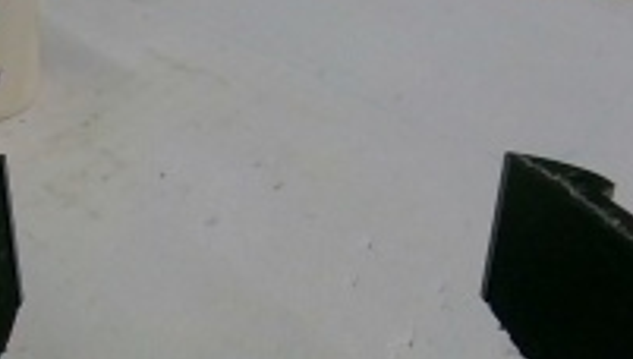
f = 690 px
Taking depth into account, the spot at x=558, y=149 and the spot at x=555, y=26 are 11.6 centimetres apart.
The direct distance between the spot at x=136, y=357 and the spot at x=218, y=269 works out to 4.4 centimetres.
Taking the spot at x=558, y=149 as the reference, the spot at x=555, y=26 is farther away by 9.1 centimetres.
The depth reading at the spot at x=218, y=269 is 22.4 centimetres.
